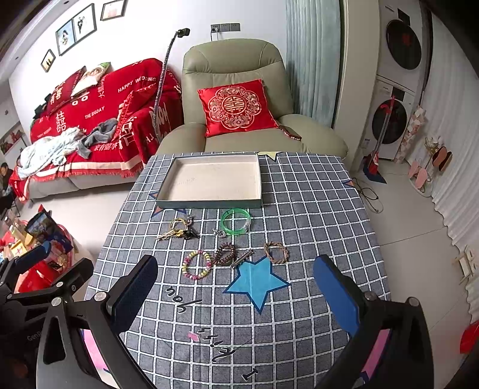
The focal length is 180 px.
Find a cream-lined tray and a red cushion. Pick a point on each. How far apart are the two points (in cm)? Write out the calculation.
Cream-lined tray: pixel (228, 180), depth ≈ 55.7 cm
Red cushion: pixel (236, 107), depth ≈ 95.6 cm
Offset in the image plane ≈ 48.6 cm
Depth offset = 95.6 - 55.7 = 39.9 cm
Distance = √(offset in the image plane² + depth offset²) = √(48.6² + 39.9²) = 62.9 cm
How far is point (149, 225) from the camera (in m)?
0.469
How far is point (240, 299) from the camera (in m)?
0.332
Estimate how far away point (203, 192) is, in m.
0.530
